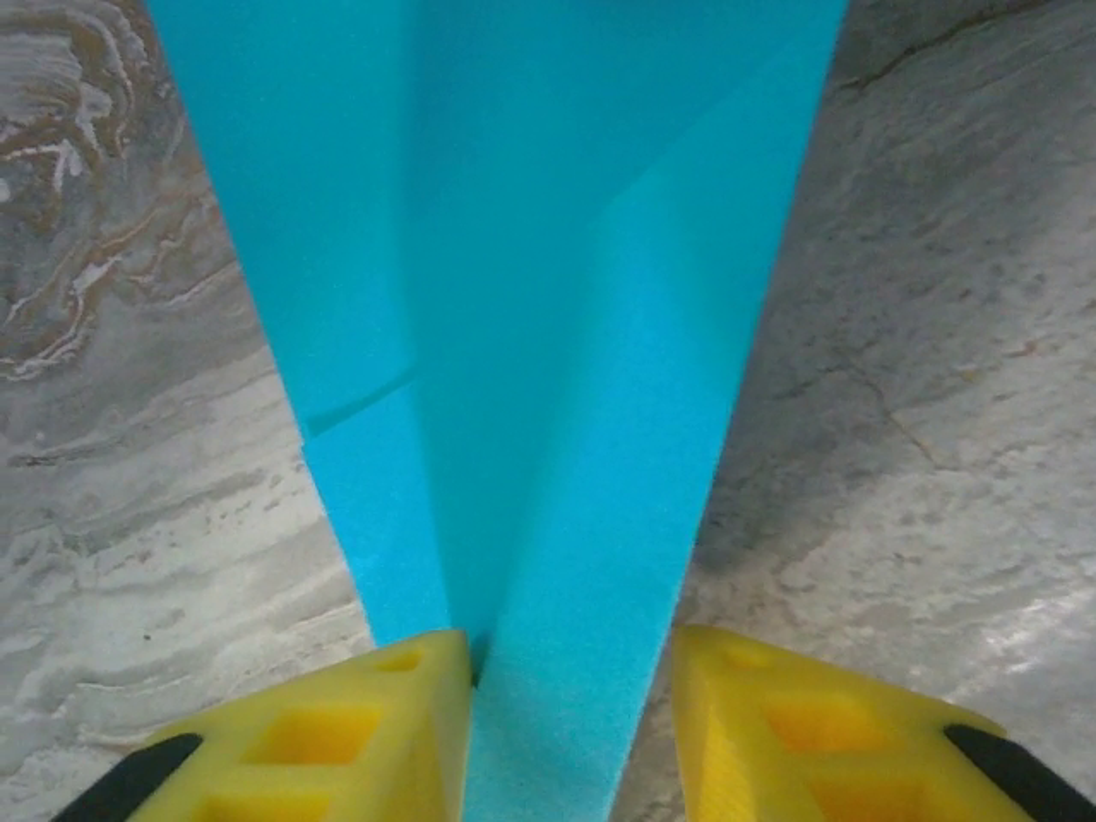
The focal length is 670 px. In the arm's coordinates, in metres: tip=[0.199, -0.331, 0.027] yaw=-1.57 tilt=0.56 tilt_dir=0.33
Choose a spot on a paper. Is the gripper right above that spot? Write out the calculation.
Paper: pixel (504, 209)
Where the gripper would land: (565, 664)
Offset right in the picture ~ -0.011 m
Offset up in the picture ~ 0.068 m
Picture right, in the arm's axes = (cos(yaw), sin(yaw)) = (cos(-1.57), sin(-1.57)) = (0.001, -1.000)
Picture up, in the arm's axes = (-sin(yaw), cos(yaw)) = (1.000, 0.001)
Move = offset right * picture right + offset up * picture up = -0.011 * (0.001, -1.000) + 0.068 * (1.000, 0.001) = (0.068, 0.011) m
Goal = tip + move = (0.199, -0.331) + (0.068, 0.011) = (0.267, -0.320) m
Length of the move = sqrt(0.068**2 + 0.011**2) = 0.069 m
Lined up (within 0.02 m)? 0.069 >= 0.02, so no
